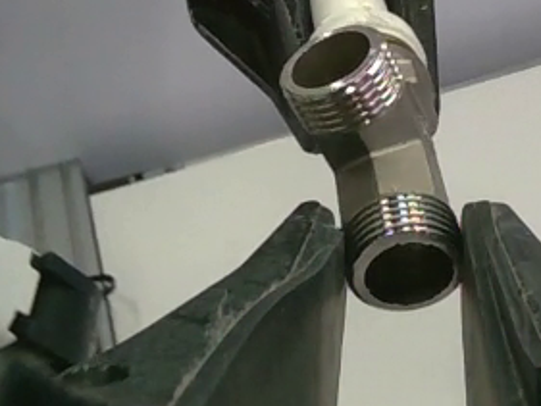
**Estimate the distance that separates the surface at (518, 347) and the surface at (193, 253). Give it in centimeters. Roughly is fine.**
69 cm

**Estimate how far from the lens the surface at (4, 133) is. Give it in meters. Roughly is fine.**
0.82 m

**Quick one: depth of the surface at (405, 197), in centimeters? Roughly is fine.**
14 cm

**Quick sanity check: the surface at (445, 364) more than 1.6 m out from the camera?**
no

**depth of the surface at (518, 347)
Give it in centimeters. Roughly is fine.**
8 cm

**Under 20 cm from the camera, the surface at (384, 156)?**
yes

